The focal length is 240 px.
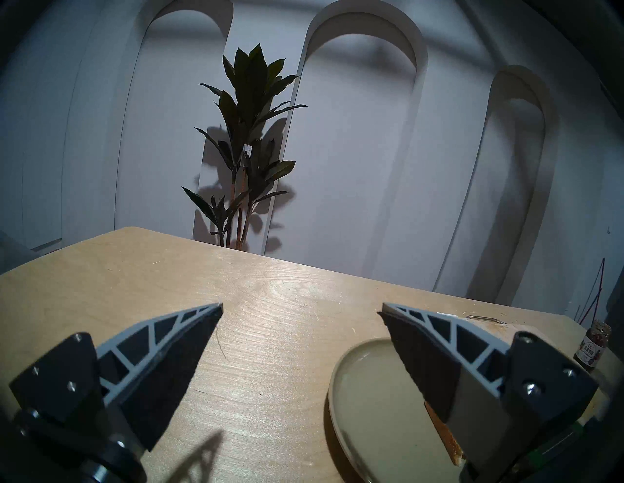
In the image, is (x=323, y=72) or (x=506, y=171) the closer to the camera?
(x=323, y=72)

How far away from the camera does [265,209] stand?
62.40 inches

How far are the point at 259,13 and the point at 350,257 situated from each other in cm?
180.1

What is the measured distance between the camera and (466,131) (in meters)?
1.44

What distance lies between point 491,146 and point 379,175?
0.95m

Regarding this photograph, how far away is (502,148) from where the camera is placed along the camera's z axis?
1639mm

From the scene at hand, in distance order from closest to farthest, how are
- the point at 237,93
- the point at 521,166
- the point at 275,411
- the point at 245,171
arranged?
1. the point at 275,411
2. the point at 237,93
3. the point at 245,171
4. the point at 521,166

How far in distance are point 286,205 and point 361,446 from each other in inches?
66.00

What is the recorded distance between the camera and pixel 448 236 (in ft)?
5.30

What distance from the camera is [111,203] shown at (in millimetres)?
1712

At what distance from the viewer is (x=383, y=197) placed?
68.33 inches

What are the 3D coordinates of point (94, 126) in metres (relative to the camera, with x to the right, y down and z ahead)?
(-1.559, -0.826, 1.423)

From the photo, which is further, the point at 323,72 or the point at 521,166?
the point at 521,166

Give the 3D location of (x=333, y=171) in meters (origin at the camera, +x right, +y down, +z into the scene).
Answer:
(0.191, -0.492, 1.701)

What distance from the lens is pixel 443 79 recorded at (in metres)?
1.36

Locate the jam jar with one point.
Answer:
[592,343]

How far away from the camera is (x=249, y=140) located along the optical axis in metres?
1.45

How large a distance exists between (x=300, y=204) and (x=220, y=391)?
1.63 m
